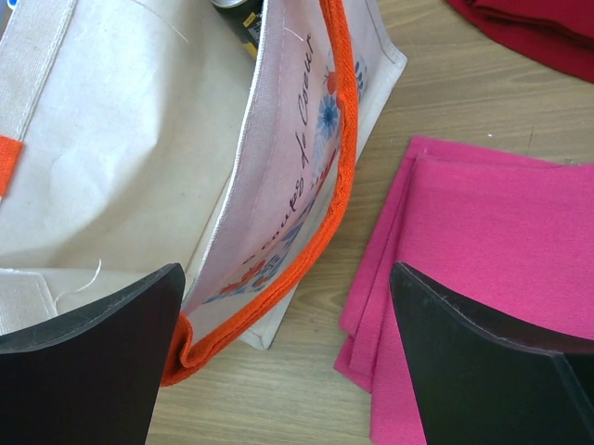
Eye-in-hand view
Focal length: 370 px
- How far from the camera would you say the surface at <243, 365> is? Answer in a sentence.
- Measured from the camera, the surface at <243, 365> is 38.4 cm away.
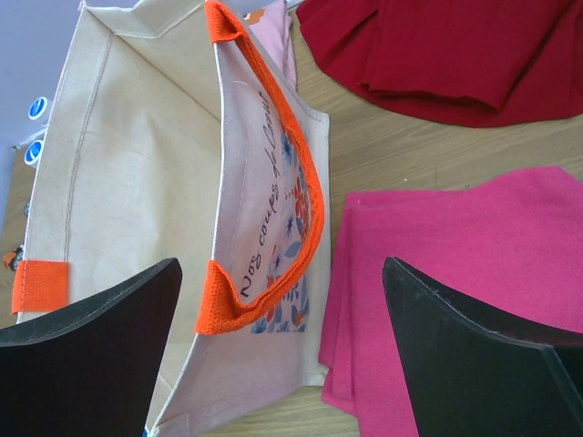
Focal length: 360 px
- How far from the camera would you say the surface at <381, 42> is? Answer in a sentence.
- Measured from the camera, the surface at <381, 42> is 45.3 cm away.
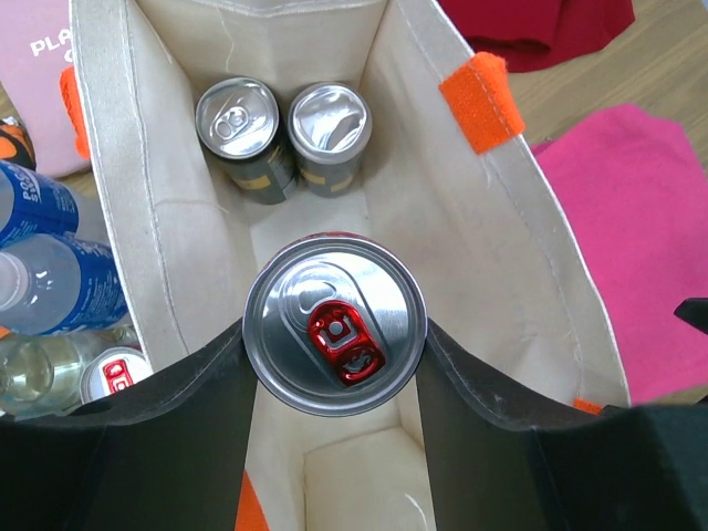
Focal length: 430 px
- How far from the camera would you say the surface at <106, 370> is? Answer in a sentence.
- Measured from the camera, the surface at <106, 370> is 28.3 cm away.
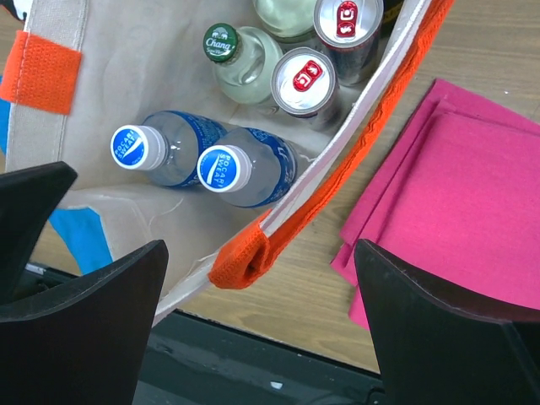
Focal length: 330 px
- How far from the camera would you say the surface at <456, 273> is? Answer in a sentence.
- Measured from the camera, the surface at <456, 273> is 33.9 cm away.
